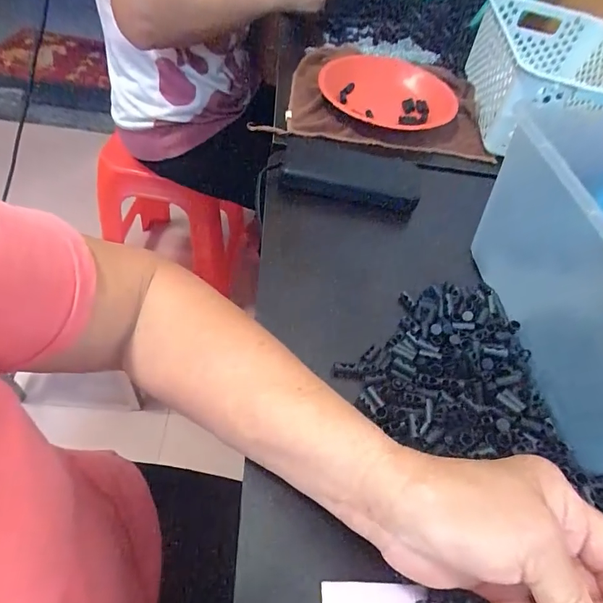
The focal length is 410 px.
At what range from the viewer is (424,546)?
0.192 m

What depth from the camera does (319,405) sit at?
9.28 inches

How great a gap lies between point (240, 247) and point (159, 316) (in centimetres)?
81.7

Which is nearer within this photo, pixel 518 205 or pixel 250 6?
pixel 518 205

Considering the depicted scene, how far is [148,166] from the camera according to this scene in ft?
3.015

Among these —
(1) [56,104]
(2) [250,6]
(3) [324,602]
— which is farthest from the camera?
(1) [56,104]

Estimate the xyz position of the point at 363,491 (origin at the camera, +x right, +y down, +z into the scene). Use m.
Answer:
(0.031, 0.094, 0.203)

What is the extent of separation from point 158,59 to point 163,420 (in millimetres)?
801

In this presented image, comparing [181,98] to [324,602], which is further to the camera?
[181,98]

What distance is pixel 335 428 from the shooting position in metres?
0.224

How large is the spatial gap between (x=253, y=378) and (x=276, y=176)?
0.290 m

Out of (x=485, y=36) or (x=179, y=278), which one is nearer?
(x=179, y=278)

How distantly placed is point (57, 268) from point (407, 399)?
0.247 metres

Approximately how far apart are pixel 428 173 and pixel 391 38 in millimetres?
406

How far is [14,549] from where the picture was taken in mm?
184

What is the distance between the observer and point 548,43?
72.2 centimetres

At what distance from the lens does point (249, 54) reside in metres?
0.816

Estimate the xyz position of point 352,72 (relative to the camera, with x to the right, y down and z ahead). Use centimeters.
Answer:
(7.5, -33.9, 61.7)

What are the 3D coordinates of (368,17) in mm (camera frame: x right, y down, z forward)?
(122, -525, 770)

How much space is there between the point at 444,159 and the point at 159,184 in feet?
2.079

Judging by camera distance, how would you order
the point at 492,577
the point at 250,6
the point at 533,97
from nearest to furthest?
the point at 492,577, the point at 533,97, the point at 250,6

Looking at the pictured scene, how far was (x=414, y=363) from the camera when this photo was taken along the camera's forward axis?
12.90 inches

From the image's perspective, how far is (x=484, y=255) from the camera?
425 mm
